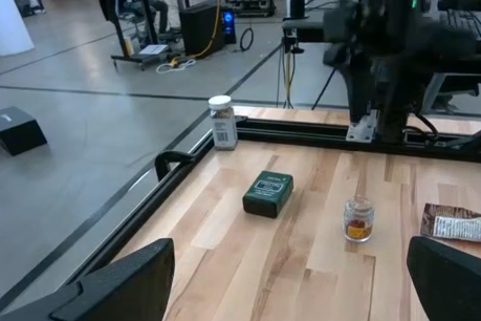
Prompt: Looking at the image, are the gripper's fingertips to the left or to the right of the small jar at (358, 209)?
Response: left

Prompt: Which direction, right or left, gets the dark green box at (265, 197) over to the small jar at (358, 209)?
Response: right

Prompt: Does the gripper overshoot the dark green box at (265, 197) with its fingertips when it advances 0.2m in its pointing direction? Return a boolean.
Response: False

